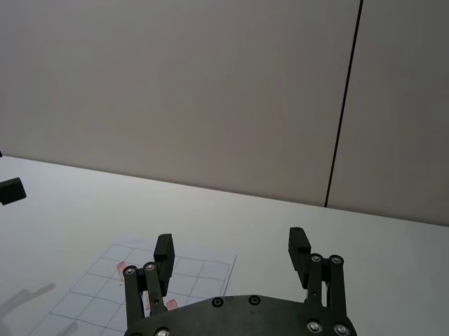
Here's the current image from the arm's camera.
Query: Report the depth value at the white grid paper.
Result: 343mm
